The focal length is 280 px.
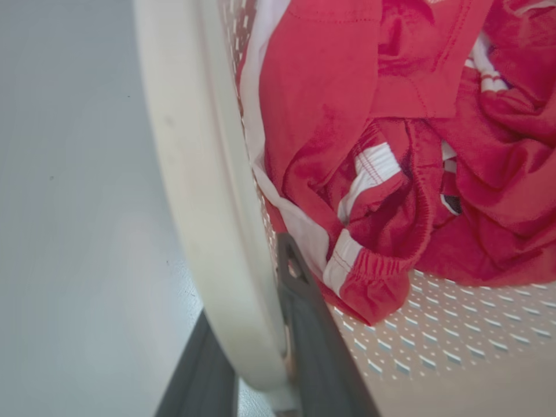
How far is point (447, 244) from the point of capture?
7.06 inches

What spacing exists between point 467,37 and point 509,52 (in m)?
0.036

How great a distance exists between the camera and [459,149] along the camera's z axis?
0.529 ft

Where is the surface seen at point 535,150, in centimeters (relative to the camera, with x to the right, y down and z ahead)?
(13.3, -3.0, 14.8)

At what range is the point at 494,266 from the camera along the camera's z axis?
0.168m

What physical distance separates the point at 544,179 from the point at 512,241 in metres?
0.038

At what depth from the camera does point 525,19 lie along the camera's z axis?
155 mm

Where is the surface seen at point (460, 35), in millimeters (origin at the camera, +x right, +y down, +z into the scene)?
(91, -87, 145)

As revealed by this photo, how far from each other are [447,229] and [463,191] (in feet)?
0.095

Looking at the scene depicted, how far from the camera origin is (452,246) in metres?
0.178

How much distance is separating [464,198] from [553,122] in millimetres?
55

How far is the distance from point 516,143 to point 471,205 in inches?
1.59

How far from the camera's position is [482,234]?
172 mm

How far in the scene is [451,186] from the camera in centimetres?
17.7

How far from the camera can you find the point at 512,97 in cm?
15.3

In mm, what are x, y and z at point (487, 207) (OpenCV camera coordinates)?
(117, -1, 159)

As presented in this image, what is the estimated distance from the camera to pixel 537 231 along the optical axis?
0.158 metres
